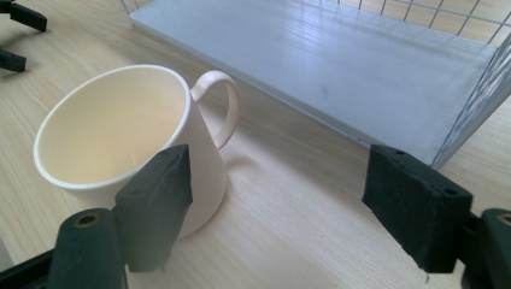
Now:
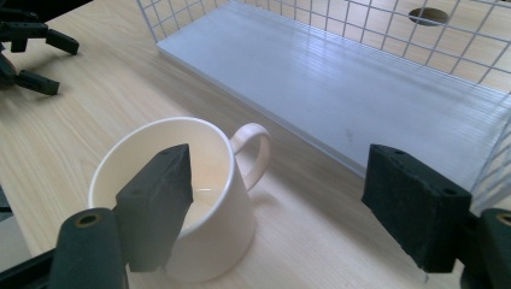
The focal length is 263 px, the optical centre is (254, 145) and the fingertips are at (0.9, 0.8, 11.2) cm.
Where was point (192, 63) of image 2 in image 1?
[165, 31]
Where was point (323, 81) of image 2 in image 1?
[315, 48]
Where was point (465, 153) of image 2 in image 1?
[444, 102]
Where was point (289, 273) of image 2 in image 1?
[263, 229]
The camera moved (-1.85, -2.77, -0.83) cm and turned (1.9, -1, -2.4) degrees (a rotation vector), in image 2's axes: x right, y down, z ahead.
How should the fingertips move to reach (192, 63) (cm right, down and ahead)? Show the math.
Same point in image 1: (165, 31)
Lens distortion: small
Without the rotation = (165, 31) rotated by (-1.9, 1, 2.4) degrees = (176, 38)
Shift in y = 38 − 63 = -25 px
Pixels from centre = 38 − 145 = -107 px
Depth = (focal length × move down − pixels from centre × move ahead) / shift = (263 × (-2.77) − (-107) × (-0.83)) / (-25) = (-728.51 − 88.81) / (-25) = -817.32 / (-25) = 32.7 cm
Right of the camera = (x − centre x) × depth / focal length = (192 − 254) × 32.7 / 263 = -7.7 cm
Down from the camera = (y − centre y) × depth / focal length = (63 − 145) × 32.7 / 263 = -10.2 cm
Offset = (right, down, depth) − fingertips = (-7.7, -10.2, 32.7) − (0.9, 0.8, 11.2) = (-8.6, -11.0, 21.5) cm
Is that point where the fingertips would close? no
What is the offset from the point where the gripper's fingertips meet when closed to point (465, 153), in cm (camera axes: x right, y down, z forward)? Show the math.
Same point in image 1: (444, 102)
Lens distortion: small
Without the rotation = (444, 102) rotated by (-1.9, 1, 2.4) degrees = (452, 119)
Shift in y = 119 − 153 = -34 px
Pixels from centre = 119 − 145 = -26 px
Depth = (focal length × move down − pixels from centre × move ahead) / shift = (263 × (-2.77) − (-26) × (-0.83)) / (-34) = (-728.51 − 21.58) / (-34) = -750.09 / (-34) = 22.1 cm
Right of the camera ≈ 18.0 cm
Down from the camera ≈ 0.7 cm
Offset = (right, down, depth) − fingertips = (18.0, 0.7, 22.1) − (0.9, 0.8, 11.2) = (17.1, -0.1, 10.9) cm
Is that point where the fingertips would close? no
